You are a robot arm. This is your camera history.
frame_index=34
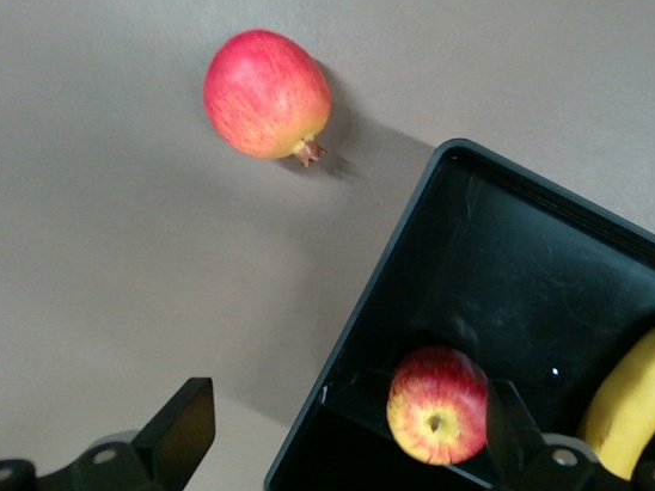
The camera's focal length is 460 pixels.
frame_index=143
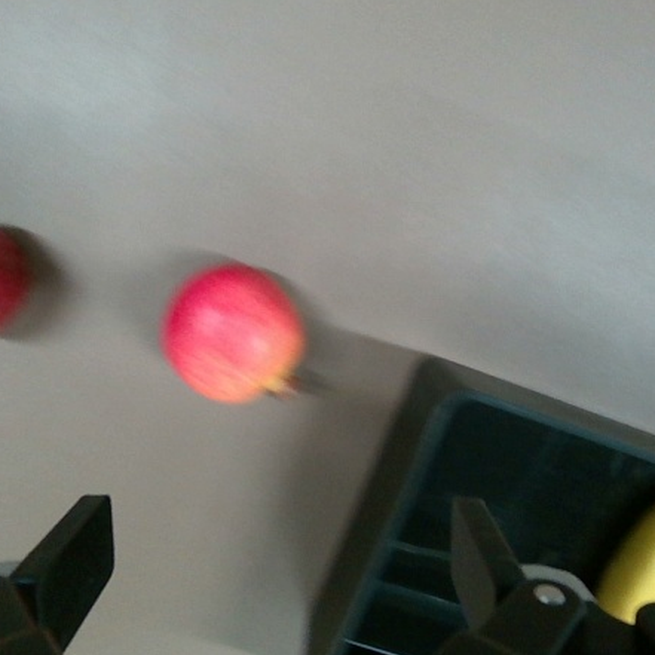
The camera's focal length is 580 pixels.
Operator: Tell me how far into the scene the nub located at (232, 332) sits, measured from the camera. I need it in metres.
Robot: Roughly 0.301 m from the viewpoint.
